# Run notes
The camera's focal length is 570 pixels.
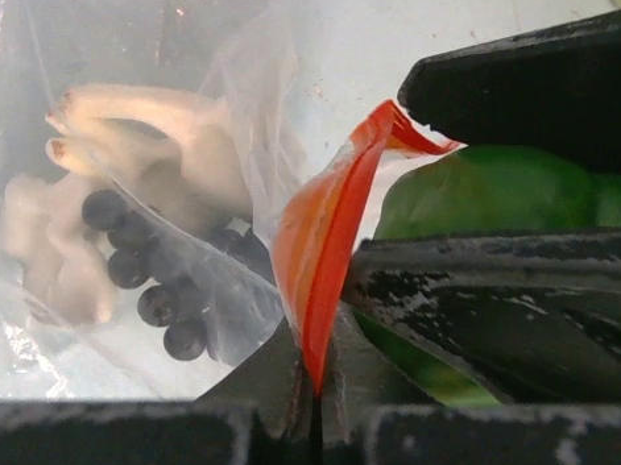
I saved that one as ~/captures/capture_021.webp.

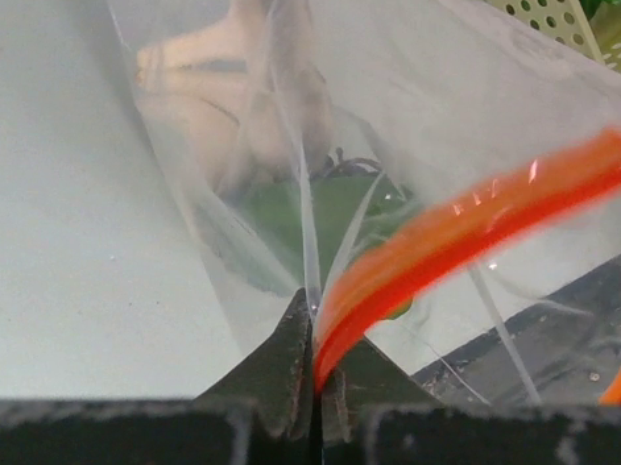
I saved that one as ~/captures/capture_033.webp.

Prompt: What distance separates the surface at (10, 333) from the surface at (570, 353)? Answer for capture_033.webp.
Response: around 43.0 cm

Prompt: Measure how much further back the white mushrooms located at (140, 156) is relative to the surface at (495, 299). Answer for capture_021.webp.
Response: around 21.1 cm

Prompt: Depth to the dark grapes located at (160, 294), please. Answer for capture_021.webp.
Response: around 33.5 cm

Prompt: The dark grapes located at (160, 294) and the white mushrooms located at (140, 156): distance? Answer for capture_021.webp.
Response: around 8.4 cm

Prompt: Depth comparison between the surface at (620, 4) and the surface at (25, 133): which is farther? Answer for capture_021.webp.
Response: the surface at (620, 4)

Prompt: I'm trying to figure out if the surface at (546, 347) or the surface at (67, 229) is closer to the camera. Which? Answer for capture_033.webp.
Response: the surface at (67, 229)

